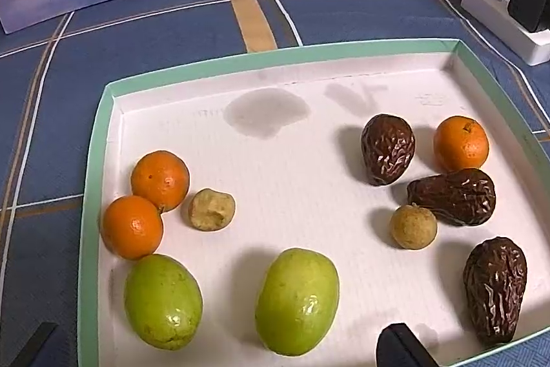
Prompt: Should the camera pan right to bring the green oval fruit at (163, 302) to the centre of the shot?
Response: no

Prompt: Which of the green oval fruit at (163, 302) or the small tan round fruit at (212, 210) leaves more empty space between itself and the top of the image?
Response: the green oval fruit

